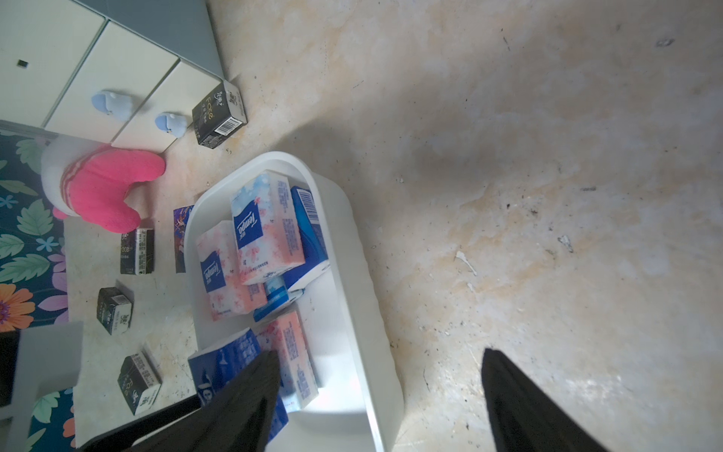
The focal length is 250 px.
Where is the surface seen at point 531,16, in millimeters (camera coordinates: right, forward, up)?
(113, 178, 134)

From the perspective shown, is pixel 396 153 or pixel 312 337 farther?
pixel 312 337

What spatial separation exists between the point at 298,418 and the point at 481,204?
0.820 ft

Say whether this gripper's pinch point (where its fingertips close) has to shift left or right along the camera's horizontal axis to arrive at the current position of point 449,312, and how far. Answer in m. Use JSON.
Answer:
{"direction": "right", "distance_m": 0.061}

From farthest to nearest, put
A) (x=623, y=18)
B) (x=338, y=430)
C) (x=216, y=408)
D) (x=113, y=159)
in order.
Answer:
(x=113, y=159) > (x=338, y=430) > (x=623, y=18) > (x=216, y=408)

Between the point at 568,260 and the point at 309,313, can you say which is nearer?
the point at 568,260

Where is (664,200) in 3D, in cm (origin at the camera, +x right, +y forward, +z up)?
(17.0, 14.6, 1.1)

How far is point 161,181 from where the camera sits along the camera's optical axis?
0.380 metres

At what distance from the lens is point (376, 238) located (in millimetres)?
224

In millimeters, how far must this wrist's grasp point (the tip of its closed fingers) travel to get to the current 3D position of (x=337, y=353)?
155

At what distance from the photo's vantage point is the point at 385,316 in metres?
0.219

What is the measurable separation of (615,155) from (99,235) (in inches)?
28.81

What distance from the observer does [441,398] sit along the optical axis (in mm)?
197

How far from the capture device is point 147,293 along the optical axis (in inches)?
15.45

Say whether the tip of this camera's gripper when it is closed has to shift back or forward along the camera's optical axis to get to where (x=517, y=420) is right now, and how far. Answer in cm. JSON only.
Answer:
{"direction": "back", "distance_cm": 2.3}

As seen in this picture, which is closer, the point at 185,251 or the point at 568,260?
the point at 568,260

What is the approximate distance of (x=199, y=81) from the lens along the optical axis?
0.948 feet

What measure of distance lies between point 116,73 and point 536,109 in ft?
1.257

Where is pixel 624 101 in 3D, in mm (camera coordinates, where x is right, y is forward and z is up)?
(156, 154, 68)

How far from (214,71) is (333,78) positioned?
6.20 inches

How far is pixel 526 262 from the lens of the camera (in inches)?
6.87

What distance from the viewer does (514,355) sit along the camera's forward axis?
17.6 centimetres

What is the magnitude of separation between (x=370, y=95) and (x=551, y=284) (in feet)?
0.652

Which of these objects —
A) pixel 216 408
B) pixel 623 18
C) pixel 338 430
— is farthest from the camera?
pixel 338 430

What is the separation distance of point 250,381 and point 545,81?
227 millimetres

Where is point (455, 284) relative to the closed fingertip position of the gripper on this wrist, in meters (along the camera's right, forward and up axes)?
(0.065, 0.099, 0.006)

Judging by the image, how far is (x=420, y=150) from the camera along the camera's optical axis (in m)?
0.209
